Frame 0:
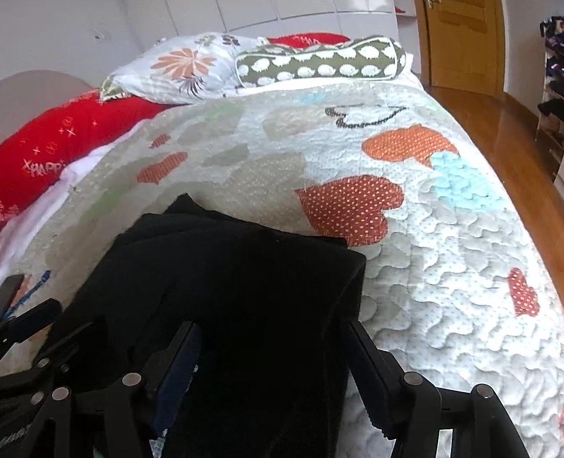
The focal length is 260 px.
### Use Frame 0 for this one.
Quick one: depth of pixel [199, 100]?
About 61.4 cm

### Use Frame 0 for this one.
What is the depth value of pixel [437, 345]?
About 12.2 cm

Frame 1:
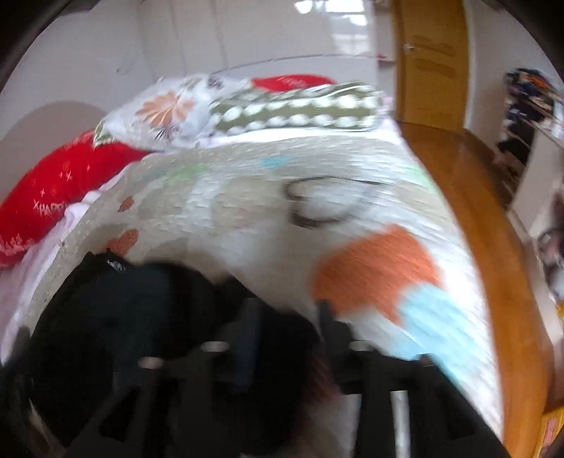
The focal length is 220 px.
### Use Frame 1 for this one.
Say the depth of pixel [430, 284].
About 14.6 cm

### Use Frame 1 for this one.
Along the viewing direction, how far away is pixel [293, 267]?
About 18.3 cm

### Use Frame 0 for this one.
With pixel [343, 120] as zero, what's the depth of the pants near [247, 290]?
About -21.2 cm

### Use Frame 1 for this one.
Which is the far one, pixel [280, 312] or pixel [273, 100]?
Pixel [273, 100]

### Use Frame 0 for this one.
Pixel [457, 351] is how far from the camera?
About 11.7 cm

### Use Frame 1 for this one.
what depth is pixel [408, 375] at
About 5.9 cm

